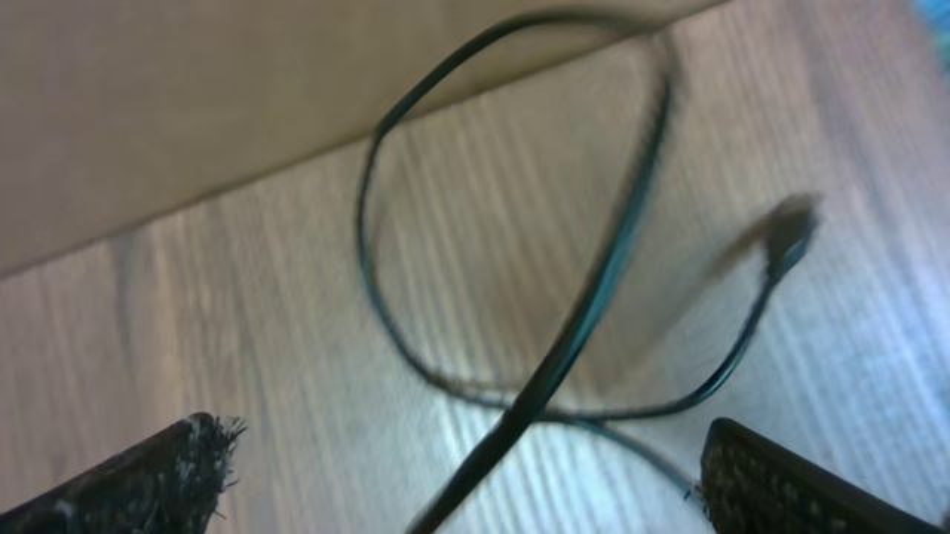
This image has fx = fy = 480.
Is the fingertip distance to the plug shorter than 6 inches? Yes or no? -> No
